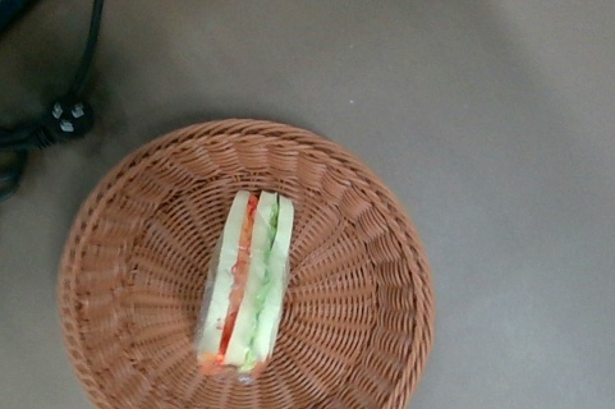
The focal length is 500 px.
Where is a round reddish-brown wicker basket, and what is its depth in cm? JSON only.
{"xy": [131, 335], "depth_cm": 44.0}
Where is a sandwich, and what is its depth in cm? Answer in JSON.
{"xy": [246, 283], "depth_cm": 34.1}
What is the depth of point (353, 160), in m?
0.359
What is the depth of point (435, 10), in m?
0.386
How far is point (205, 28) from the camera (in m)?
0.402
